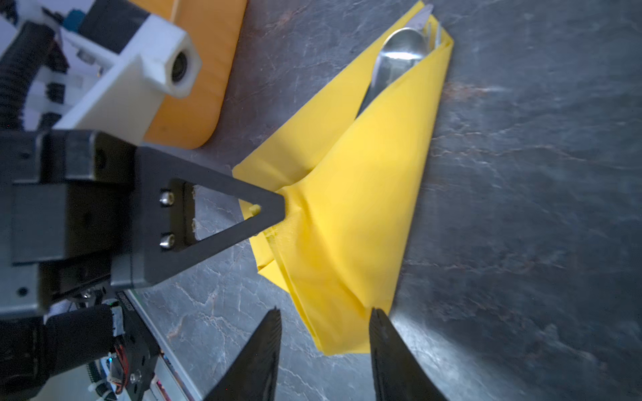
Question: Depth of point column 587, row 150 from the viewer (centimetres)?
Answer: 10.3 cm

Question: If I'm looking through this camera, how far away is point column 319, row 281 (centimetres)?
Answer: 12.8 cm

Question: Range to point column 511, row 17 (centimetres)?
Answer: 12.2 cm

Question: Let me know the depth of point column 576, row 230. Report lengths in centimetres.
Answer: 10.2 cm

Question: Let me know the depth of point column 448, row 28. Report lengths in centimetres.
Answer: 13.7 cm

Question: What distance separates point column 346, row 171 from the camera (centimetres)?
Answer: 13.4 cm

